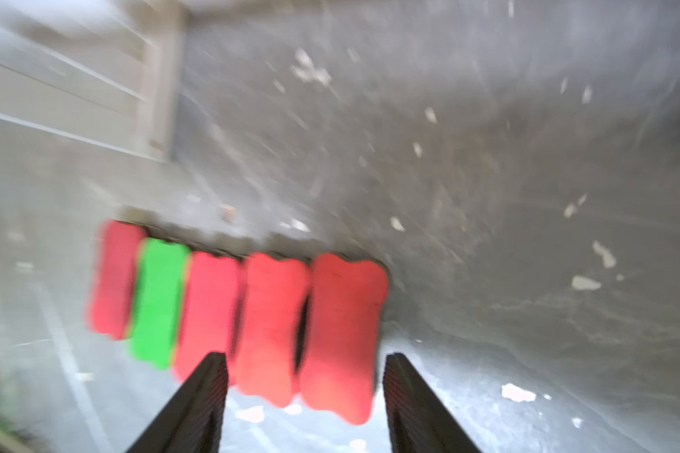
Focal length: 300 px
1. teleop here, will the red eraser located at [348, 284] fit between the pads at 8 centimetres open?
Yes.
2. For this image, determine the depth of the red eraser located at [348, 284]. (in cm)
About 14.3 centimetres.
